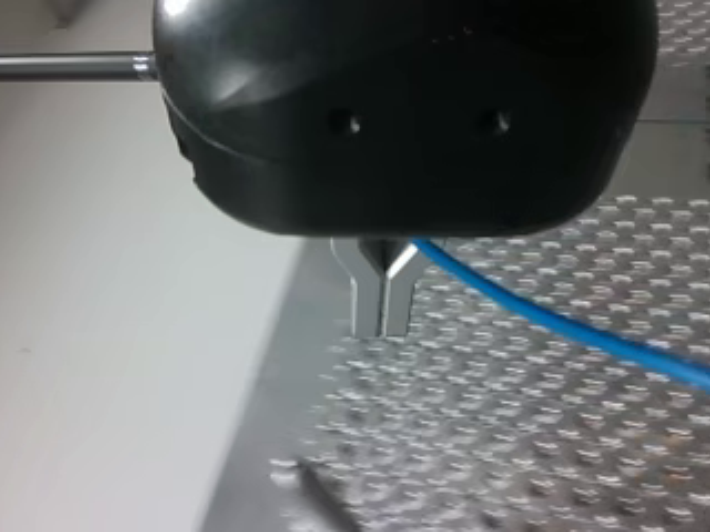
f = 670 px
At what distance from the camera does the surface at (662,58) appear? (Unit: millimeters) Leave out the unit.
Answer: 488
What's the straight distance from the surface at (593,435) over to the surface at (473,324)? (Unit: millimeters) Leave out the unit.
Answer: 90
which one is more distant the surface at (473,324) or the surface at (196,344)
Answer: surface at (196,344)
Please give distance of the surface at (67,32) from the surface at (555,251). (Unit: millimeters) Leave out the unit.
Answer: 2021
depth from camera for the surface at (473,258)
(Unit: millimeters) Leave out the unit.
Answer: 425
I want to know how far the surface at (555,251) is from the camera. (Unit: millimeters) Leave out the unit.
Answer: 414
